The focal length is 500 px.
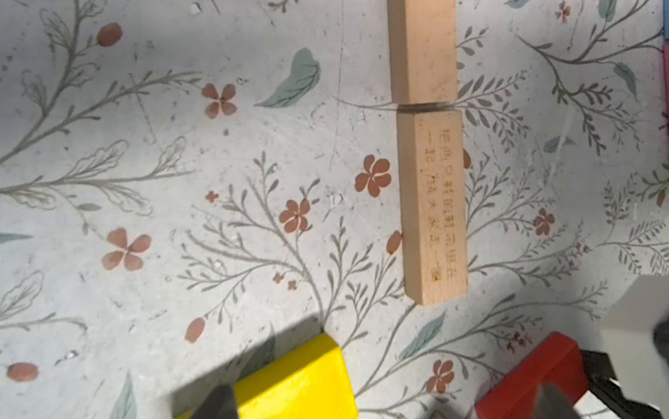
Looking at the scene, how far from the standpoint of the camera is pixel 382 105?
0.20 m

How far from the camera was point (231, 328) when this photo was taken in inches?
7.65

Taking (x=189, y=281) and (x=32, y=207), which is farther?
(x=189, y=281)

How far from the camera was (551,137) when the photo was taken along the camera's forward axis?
0.809ft

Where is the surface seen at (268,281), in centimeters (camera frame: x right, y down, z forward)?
(-2.4, 2.3, 19.7)

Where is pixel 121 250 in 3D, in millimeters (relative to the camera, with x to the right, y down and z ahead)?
(-68, 11, 173)

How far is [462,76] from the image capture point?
0.713 ft

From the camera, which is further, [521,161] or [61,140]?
[521,161]

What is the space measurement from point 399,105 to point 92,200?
0.379ft

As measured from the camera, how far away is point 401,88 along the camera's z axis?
0.647ft

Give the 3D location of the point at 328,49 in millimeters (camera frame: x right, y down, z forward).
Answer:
(-2, -58, 189)

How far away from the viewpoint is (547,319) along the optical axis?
266 mm

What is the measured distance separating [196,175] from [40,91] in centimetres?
5.1

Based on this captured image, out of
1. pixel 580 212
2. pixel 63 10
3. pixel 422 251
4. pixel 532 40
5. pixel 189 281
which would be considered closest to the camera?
pixel 63 10

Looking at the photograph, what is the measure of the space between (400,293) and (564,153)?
0.11 metres

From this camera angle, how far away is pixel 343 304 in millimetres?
212

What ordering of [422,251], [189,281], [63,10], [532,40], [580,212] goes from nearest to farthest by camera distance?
1. [63,10]
2. [189,281]
3. [422,251]
4. [532,40]
5. [580,212]

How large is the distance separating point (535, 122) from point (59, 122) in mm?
201

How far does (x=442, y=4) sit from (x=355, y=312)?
12.2 cm

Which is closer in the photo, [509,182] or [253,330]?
[253,330]

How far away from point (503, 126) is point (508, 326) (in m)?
0.09

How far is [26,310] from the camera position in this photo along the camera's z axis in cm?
16.6

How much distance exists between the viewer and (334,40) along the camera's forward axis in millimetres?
189
